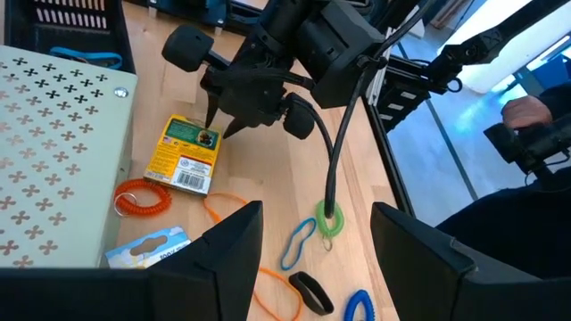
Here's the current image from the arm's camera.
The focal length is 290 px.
Operator: Looking at the image, is the yellow box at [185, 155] situated on the gripper's left or right? Reply in plain English.
Robot: To center on the yellow box, the arm must translate left.
Operator: Estimate the camera's range to the yellow box. Reply in plain English.
Robot: The depth of the yellow box is 34.3 centimetres.
